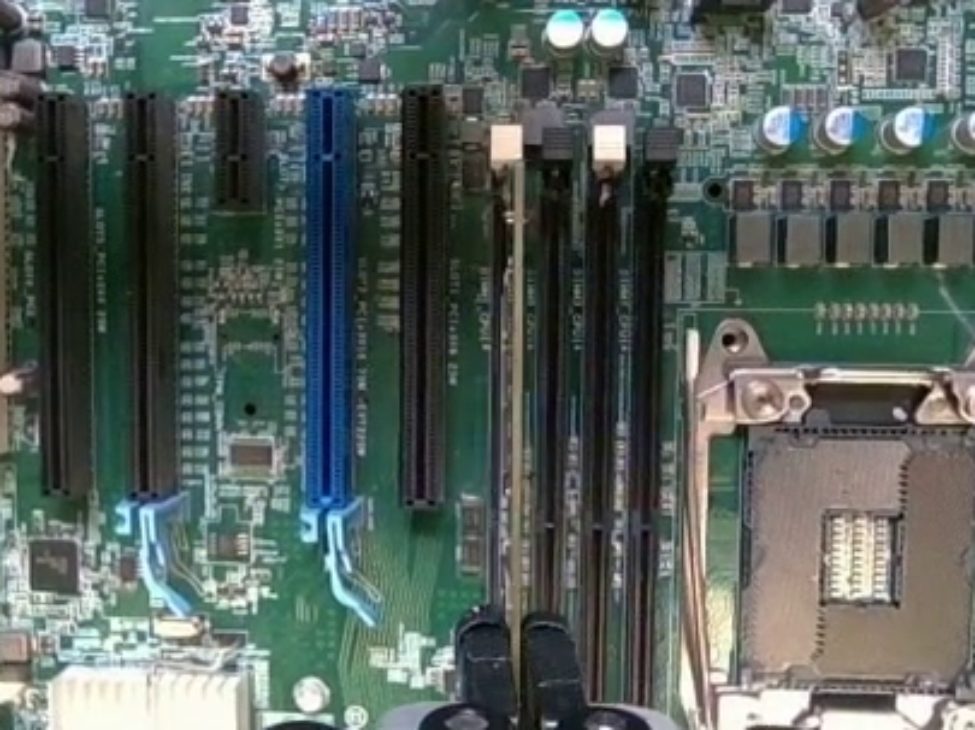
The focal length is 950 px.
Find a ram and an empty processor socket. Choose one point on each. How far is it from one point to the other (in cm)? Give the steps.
Ram: pixel (501, 377), depth ~ 20.9 cm
Empty processor socket: pixel (858, 548), depth ~ 20.5 cm
Difference in the image plane ~ 8.6 cm
Depth difference = 20.9 - 20.5 = 0.4 cm
Distance = sqrt(difference in the image plane**2 + depth difference**2) = sqrt(8.6**2 + 0.4**2) = 8.6 cm
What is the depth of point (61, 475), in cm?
21.2
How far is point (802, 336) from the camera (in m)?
0.20
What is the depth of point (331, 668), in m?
0.22
